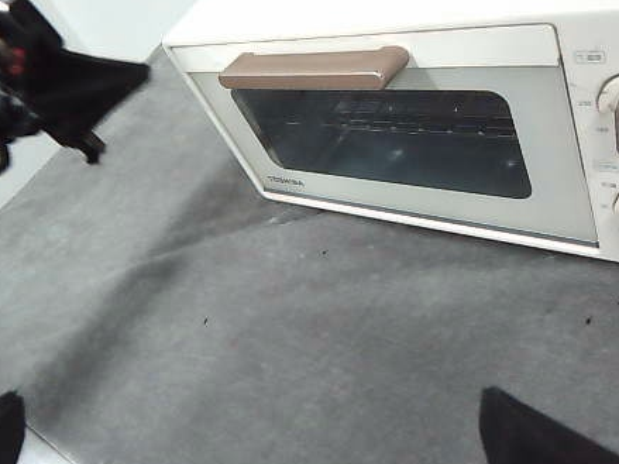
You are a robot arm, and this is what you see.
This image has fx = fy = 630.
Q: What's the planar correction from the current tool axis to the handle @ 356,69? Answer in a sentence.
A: In the plane at right angles to the fingers, the tool must move to align with the handle @ 356,69 by 2.4 inches right and 1.6 inches up.
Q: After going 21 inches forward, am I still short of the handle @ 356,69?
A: No
